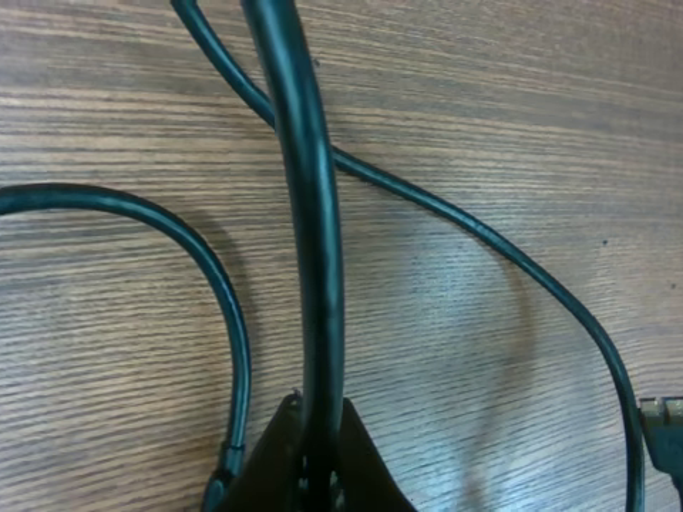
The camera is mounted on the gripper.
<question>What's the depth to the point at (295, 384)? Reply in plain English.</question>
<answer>The estimated depth of the point at (295, 384) from the camera is 152mm.</answer>
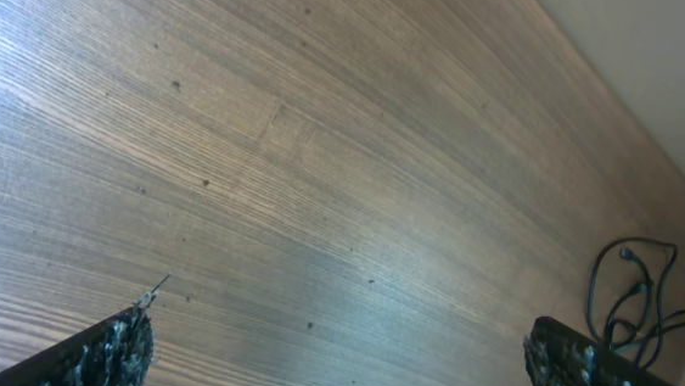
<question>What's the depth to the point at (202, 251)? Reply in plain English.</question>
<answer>The estimated depth of the point at (202, 251) from the camera is 330mm.</answer>
